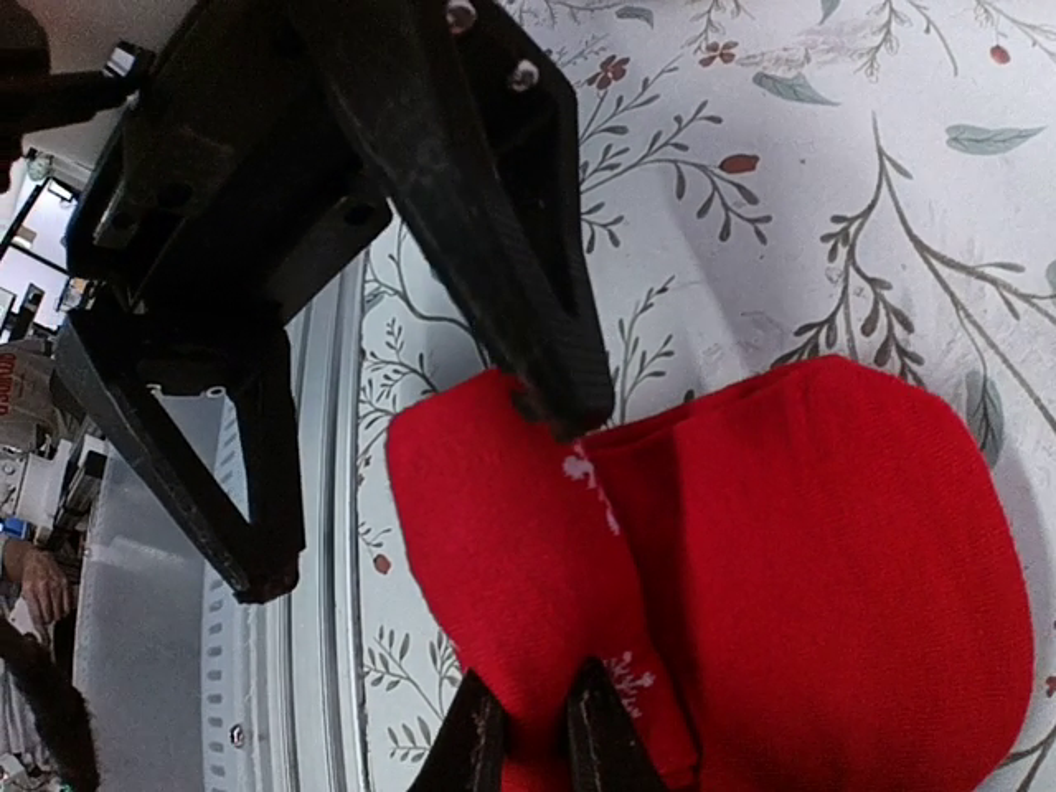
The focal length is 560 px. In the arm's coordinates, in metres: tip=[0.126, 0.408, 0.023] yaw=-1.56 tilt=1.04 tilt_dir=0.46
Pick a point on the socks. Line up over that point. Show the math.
Socks: at (792, 563)
Where the gripper would land: (538, 680)
Offset right in the picture ≈ 0.045 m
Offset up in the picture ≈ 0.017 m
Picture right, in the arm's axes = (cos(yaw), sin(yaw)) = (cos(-1.56), sin(-1.56)) = (0.011, -1.000)
Picture up, in the arm's axes = (-sin(yaw), cos(yaw)) = (1.000, 0.011)
Move = offset right × picture right + offset up × picture up = 0.045 × (0.011, -1.000) + 0.017 × (1.000, 0.011) = (0.017, -0.045) m
Goal = tip + move = (0.126, 0.408) + (0.017, -0.045) = (0.143, 0.363) m
Distance to move = √(0.017² + (-0.045)²) = 0.048 m
Already lined up (within 0.02 m)? 0.048 ≥ 0.02, so no
